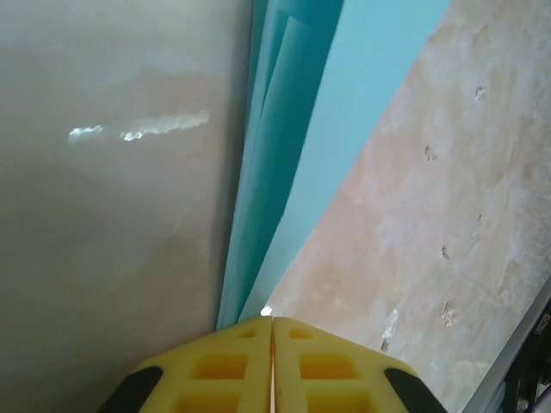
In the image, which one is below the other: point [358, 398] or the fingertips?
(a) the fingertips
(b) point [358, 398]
(b) point [358, 398]

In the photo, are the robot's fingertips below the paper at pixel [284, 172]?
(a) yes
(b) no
(a) yes

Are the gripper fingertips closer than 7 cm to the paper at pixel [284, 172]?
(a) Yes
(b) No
(a) Yes

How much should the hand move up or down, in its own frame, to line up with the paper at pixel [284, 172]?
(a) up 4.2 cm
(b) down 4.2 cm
(a) up 4.2 cm

